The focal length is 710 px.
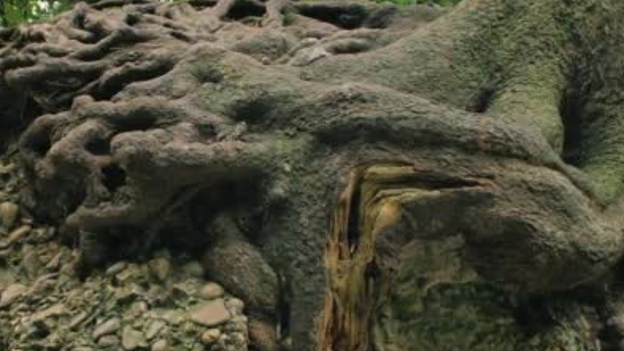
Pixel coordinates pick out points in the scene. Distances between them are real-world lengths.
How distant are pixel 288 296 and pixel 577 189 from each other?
1.12 meters

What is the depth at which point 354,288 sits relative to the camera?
2409 mm

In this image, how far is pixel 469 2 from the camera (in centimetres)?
315

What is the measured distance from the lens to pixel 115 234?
2614mm

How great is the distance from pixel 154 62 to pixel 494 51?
55.8 inches

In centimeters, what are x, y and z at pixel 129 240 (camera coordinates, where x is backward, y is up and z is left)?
(-261, -24, 68)

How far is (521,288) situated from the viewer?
2.70 metres

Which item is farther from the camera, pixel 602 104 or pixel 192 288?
pixel 602 104

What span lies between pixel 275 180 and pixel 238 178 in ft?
0.45

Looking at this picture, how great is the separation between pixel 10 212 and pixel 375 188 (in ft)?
5.48

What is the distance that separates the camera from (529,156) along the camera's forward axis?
8.18ft

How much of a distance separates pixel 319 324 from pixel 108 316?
0.74m

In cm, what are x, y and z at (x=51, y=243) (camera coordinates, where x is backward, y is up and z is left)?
(-291, -28, 109)

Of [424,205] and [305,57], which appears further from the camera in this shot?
[305,57]

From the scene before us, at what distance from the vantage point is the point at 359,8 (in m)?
3.92

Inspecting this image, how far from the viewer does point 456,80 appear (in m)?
2.93

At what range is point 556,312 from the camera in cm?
289

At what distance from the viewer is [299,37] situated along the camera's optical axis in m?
3.49

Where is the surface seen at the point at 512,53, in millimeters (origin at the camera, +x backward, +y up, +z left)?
(-2991, 499, -817)

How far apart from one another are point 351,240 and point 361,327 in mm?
310

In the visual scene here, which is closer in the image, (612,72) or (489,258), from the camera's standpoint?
(489,258)
